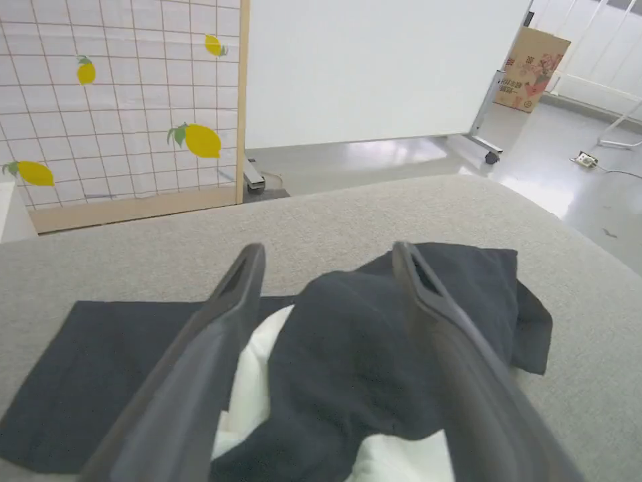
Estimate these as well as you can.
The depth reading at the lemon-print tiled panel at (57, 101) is 22.7 inches.
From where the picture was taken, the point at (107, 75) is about 23.1 inches away.
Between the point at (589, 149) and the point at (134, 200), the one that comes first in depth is the point at (134, 200).
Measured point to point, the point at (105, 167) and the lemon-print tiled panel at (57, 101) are 6.2 inches apart.
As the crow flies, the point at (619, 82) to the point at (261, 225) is 140.1 inches.
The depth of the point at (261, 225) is 13.0 inches.
